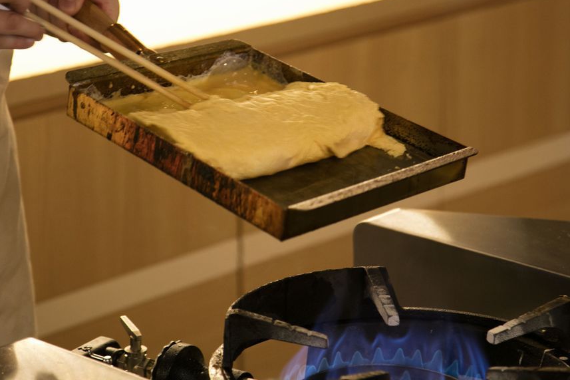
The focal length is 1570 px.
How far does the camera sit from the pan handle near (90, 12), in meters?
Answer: 1.276 m.
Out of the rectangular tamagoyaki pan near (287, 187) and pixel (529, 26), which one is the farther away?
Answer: Pixel (529, 26).
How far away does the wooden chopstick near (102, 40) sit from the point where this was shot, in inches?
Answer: 46.0 in.
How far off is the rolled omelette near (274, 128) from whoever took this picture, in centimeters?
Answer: 113.6 cm.
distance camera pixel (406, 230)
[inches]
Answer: 49.8 in.
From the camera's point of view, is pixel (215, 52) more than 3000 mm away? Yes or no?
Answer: No.
